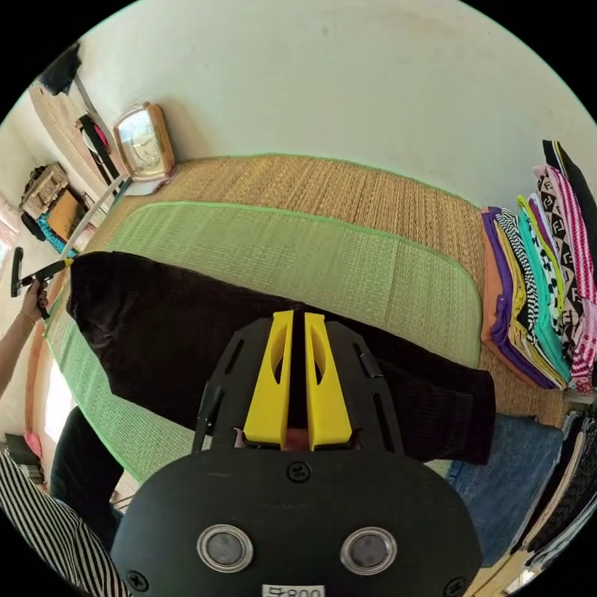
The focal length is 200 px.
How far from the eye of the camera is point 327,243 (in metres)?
0.377

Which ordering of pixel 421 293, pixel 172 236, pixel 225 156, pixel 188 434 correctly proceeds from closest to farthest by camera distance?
pixel 188 434, pixel 421 293, pixel 172 236, pixel 225 156

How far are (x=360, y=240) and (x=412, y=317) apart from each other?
176 millimetres

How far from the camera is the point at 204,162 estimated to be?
59.3cm

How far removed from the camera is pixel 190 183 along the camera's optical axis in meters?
0.548

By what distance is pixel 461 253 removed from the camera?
346mm

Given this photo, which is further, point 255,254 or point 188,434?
point 255,254

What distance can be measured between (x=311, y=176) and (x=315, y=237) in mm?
215

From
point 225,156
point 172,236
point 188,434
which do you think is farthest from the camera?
point 225,156

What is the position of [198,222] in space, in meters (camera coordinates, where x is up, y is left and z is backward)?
(0.198, 0.251, -0.453)

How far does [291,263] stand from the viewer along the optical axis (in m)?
0.367

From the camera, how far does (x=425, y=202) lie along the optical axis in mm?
413

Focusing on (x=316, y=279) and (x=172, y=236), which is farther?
(x=172, y=236)

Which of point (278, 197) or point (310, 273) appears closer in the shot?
point (310, 273)

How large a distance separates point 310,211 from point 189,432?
48.8 centimetres

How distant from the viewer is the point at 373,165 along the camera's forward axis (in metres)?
0.468

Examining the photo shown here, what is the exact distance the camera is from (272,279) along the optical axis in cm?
35.7

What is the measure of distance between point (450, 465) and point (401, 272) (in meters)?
0.347

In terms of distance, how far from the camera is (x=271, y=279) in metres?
0.357

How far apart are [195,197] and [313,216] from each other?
0.369 m

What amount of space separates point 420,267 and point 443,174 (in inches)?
12.40

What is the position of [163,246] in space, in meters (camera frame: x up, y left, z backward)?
(0.143, 0.349, -0.441)

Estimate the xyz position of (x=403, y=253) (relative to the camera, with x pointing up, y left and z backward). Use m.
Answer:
(0.091, -0.201, -0.351)
